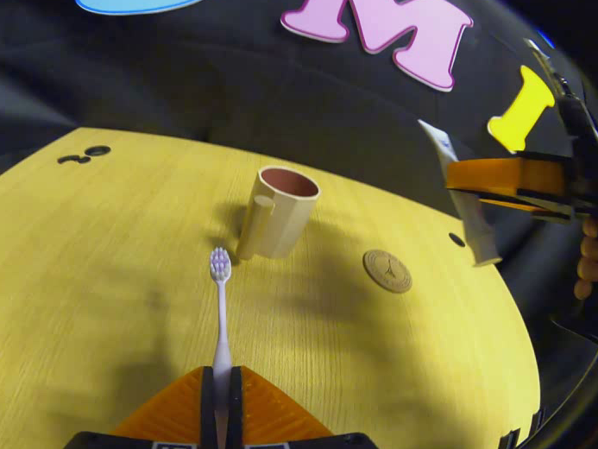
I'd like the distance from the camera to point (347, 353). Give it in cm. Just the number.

26

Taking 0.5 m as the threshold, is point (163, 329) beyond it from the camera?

Nope.

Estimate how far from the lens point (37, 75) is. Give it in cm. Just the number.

30

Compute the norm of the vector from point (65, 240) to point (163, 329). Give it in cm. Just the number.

17

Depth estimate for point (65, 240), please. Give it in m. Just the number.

0.23

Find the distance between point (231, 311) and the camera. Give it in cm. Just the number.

25

